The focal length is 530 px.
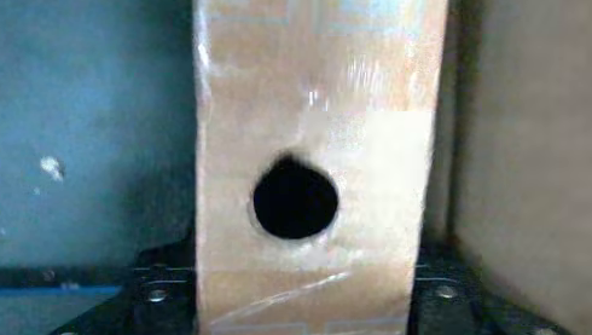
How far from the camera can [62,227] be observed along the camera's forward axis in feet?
0.700

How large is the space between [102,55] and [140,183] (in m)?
0.054

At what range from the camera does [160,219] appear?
22.4 cm

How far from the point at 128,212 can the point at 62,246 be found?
0.031 metres

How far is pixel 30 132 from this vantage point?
8.11 inches

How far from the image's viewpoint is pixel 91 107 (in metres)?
0.211

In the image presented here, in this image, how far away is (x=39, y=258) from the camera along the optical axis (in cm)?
21.3

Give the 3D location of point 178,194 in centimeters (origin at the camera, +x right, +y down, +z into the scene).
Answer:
(-5.1, 1.2, 22.5)

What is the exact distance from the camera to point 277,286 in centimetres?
11.0

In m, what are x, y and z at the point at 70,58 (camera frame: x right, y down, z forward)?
(-0.089, -0.043, 0.206)

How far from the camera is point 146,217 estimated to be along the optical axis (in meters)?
0.222

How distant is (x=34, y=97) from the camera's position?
0.205 m

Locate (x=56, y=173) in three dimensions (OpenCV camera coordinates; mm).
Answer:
(-98, 3, 210)

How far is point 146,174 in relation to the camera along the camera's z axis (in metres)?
0.220
